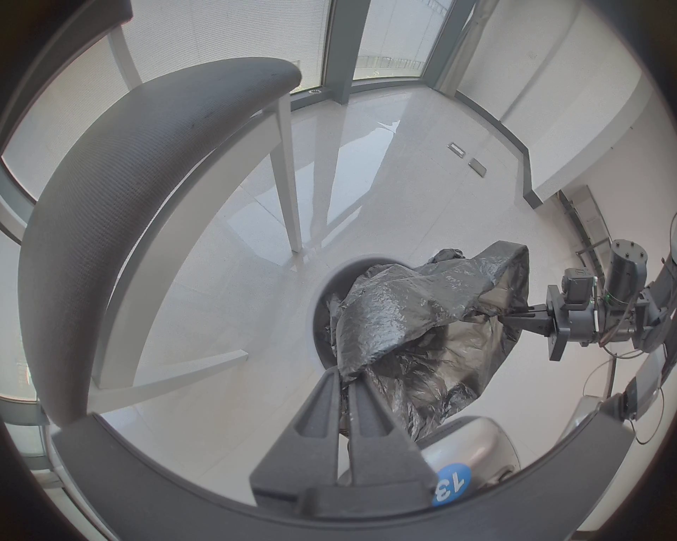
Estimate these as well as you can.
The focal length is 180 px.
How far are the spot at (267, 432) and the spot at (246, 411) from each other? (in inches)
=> The real-world distance between the spot at (267, 432) and the spot at (246, 411) is approximately 3.2 inches.
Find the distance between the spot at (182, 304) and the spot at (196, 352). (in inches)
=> The direct distance between the spot at (182, 304) and the spot at (196, 352) works out to 5.7 inches.
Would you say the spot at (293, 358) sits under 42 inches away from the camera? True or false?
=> True.
